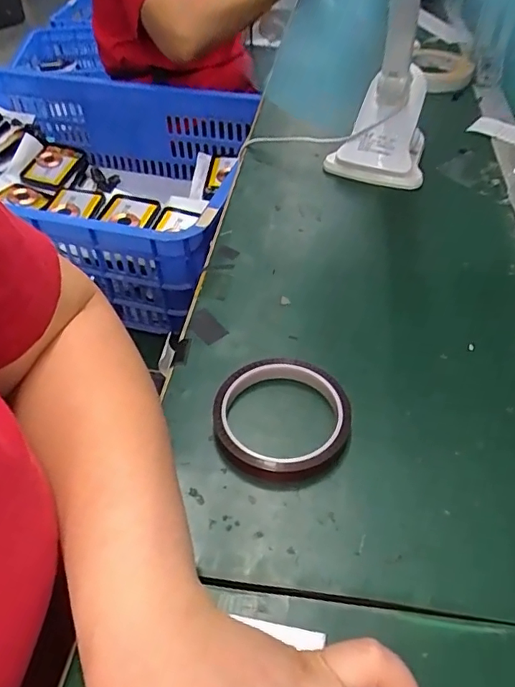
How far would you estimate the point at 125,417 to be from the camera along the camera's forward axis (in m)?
0.284

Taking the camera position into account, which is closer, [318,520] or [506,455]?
[318,520]

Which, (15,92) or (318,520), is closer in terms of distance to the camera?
(318,520)

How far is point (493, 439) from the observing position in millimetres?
349

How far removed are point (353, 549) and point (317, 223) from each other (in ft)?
1.074

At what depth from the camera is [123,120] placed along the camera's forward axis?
953mm

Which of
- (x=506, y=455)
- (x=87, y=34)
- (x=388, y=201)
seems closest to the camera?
(x=506, y=455)

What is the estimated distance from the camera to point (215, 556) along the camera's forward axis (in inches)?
11.53

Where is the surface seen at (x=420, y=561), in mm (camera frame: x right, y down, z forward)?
(93, 124, 293)

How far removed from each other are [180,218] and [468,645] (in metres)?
0.589

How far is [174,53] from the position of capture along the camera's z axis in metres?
0.812

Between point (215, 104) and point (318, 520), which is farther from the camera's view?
point (215, 104)

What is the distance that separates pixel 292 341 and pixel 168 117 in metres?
0.657

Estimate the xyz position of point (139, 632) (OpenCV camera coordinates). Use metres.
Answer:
(-0.045, 0.111, 0.196)

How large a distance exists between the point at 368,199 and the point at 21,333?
1.385ft

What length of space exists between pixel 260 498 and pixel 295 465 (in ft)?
0.097

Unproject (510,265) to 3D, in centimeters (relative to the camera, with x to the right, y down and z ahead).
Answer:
(23.6, -7.3, 47.9)

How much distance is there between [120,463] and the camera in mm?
260

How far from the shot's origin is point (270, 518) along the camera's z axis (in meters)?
0.308

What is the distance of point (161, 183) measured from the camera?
97.1 centimetres

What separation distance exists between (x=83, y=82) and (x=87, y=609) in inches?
38.88

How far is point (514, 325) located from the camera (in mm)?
408

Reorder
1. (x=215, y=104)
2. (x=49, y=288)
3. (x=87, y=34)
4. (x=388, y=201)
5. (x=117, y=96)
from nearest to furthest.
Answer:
(x=49, y=288), (x=388, y=201), (x=215, y=104), (x=117, y=96), (x=87, y=34)
